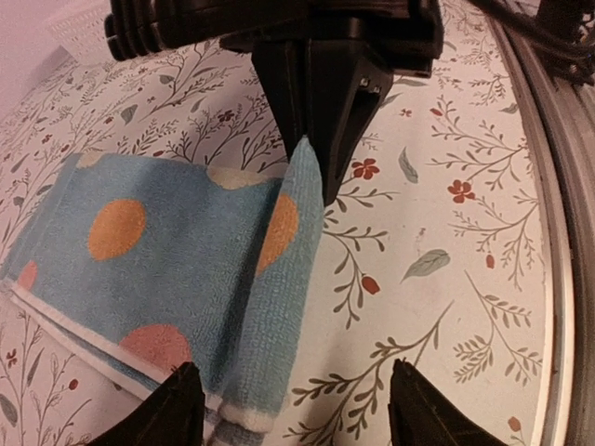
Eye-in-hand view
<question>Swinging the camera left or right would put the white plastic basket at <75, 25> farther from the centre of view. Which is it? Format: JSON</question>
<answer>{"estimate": "right"}</answer>
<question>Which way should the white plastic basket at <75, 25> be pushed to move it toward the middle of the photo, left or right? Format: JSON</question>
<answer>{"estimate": "right"}</answer>
